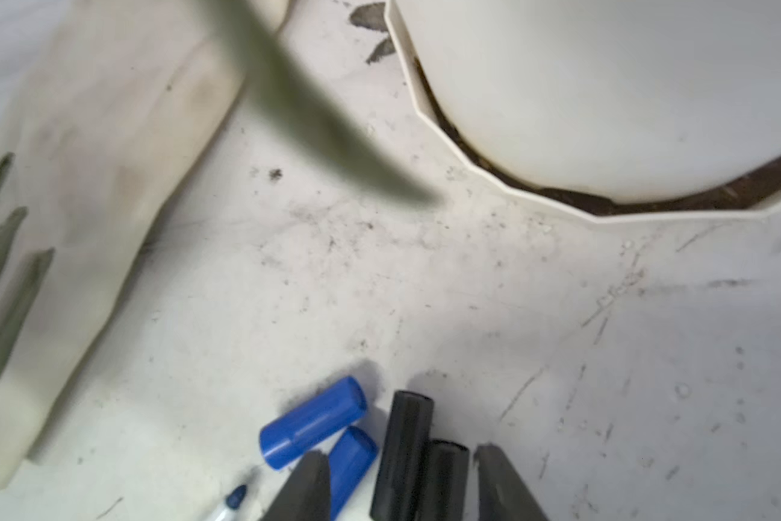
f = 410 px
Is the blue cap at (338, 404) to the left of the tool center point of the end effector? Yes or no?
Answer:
Yes
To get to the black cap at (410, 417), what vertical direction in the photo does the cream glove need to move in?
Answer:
Down
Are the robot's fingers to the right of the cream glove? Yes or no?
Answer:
Yes
